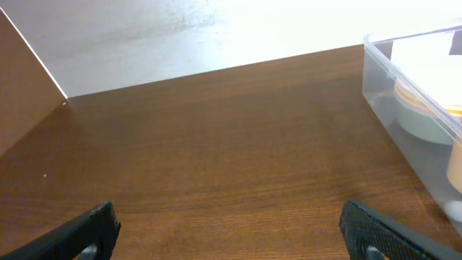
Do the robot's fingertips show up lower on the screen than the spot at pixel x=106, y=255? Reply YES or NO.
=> NO.
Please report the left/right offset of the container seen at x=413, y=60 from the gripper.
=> Best guess: 28.5 cm right.
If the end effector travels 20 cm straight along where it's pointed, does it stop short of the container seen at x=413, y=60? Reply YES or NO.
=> YES.
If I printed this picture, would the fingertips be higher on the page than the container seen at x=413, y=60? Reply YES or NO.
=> NO.
